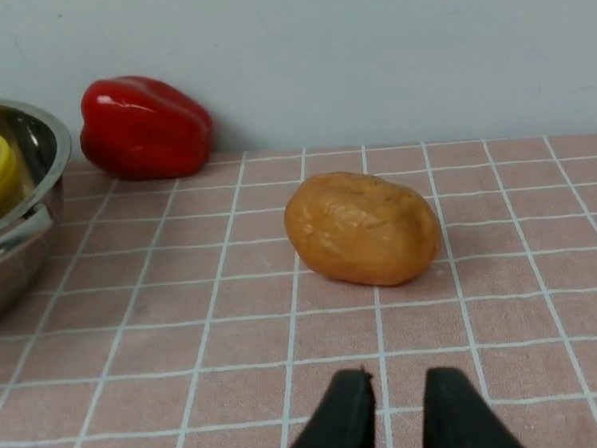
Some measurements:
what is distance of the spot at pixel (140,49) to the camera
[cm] 53.5
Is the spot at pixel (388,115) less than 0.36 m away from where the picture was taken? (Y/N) N
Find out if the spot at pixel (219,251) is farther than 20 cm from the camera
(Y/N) Y
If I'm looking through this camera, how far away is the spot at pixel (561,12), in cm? 49.0
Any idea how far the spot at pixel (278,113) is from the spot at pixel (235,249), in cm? 14.9
